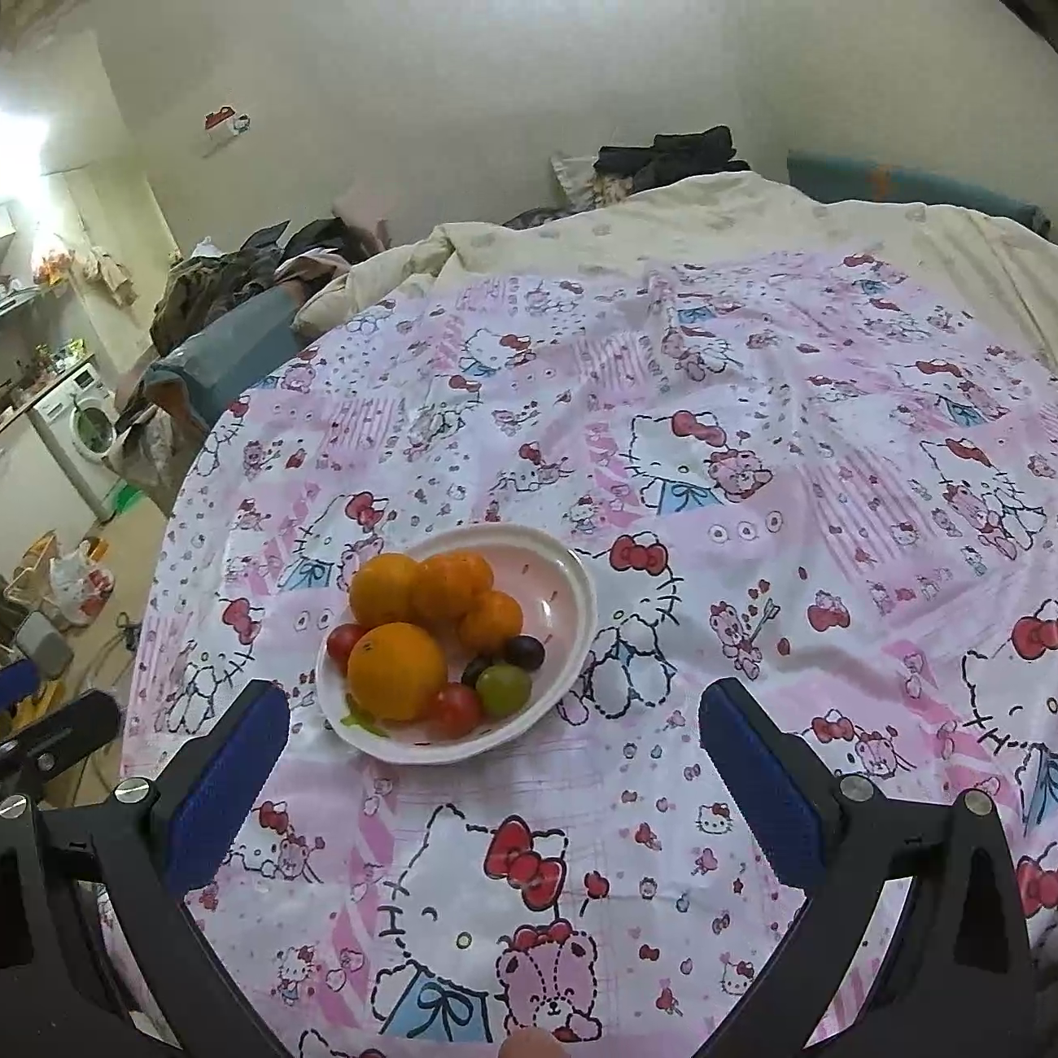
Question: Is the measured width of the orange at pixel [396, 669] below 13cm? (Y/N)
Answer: Y

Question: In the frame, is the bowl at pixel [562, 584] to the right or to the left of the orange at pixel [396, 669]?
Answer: right

